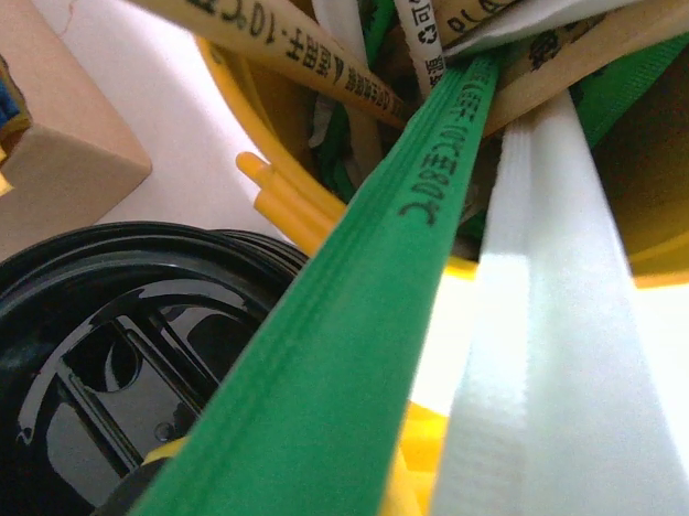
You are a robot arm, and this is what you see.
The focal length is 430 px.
**How far is the black lid at pixel (99,357) from where the picture was taken? Tell me briefly.**
From the viewpoint of this photo, the black lid at pixel (99,357) is 9.6 cm away.

**For pixel (160,200) and pixel (36,319), whose distance to the camera is larger? Tell me briefly.**
Between pixel (160,200) and pixel (36,319), the one lying at greater depth is pixel (160,200).

**Which is farther away in this picture, pixel (272,228) or pixel (426,27)? Tell me briefly.**
Between pixel (272,228) and pixel (426,27), the one lying at greater depth is pixel (272,228).

**Do you think pixel (117,178) or pixel (239,289) is closer to the camera? Tell me briefly.**
Of the two, pixel (117,178) and pixel (239,289), the one nearest the camera is pixel (239,289).

